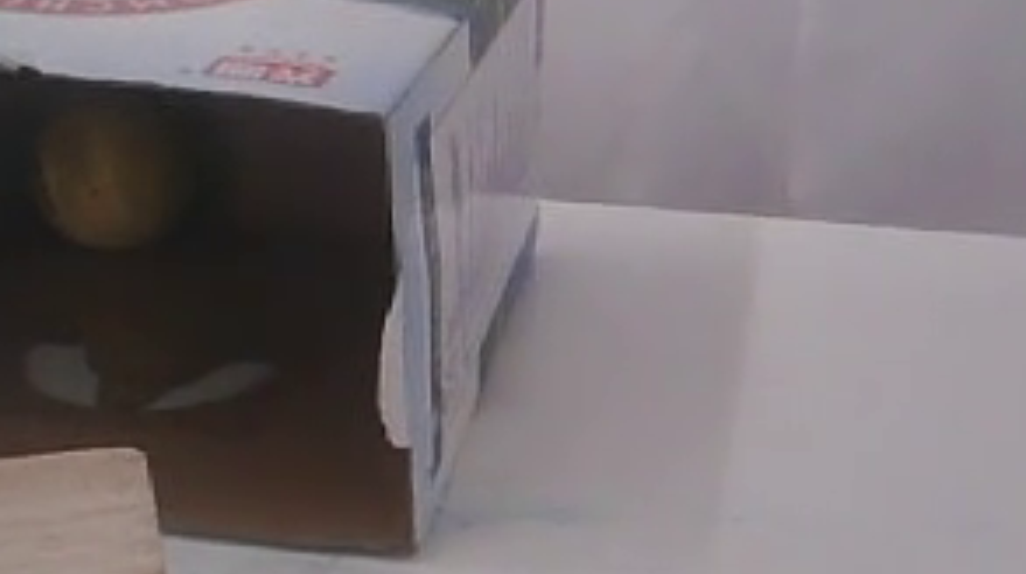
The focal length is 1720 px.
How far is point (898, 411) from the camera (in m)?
0.58
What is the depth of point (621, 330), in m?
0.62
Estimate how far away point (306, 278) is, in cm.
65.1
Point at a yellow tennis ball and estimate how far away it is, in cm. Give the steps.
Pixel: (113, 155)
Edge pixels: (40, 175), (194, 175)
Size in pixels = 194 - 40 = 154 px
Real size ≈ 5.5 cm
Depth = focal length * real size / size in pixels = 1720 * 5.5 / 154 = 61.4 cm
